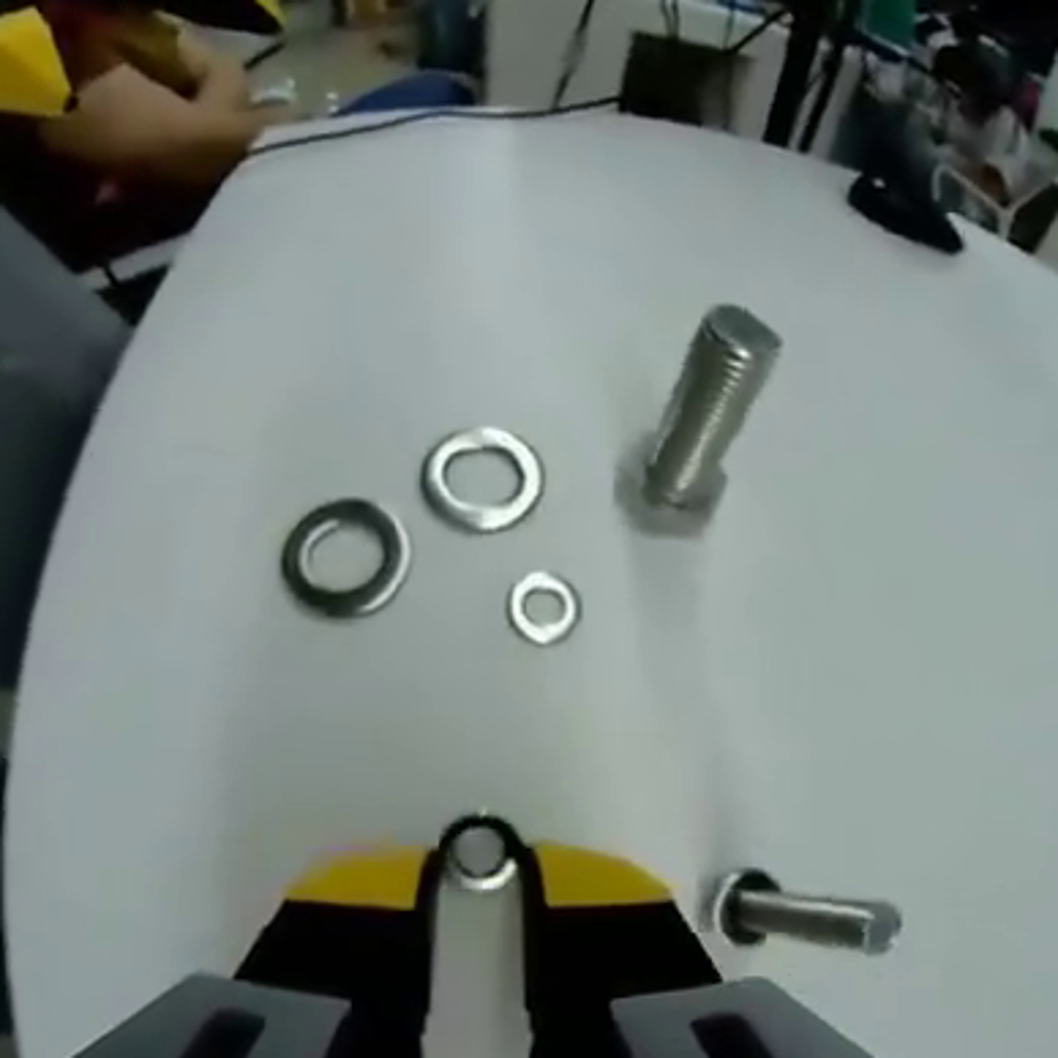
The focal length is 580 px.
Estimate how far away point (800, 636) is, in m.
0.144
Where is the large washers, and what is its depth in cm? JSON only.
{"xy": [486, 481], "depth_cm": 16.8}
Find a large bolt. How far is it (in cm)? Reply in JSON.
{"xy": [702, 415], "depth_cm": 12.2}
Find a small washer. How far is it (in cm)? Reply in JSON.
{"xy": [478, 854], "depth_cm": 12.6}
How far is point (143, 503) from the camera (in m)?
0.171
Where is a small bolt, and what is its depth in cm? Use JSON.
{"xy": [805, 920], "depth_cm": 8.4}
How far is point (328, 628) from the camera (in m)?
0.151
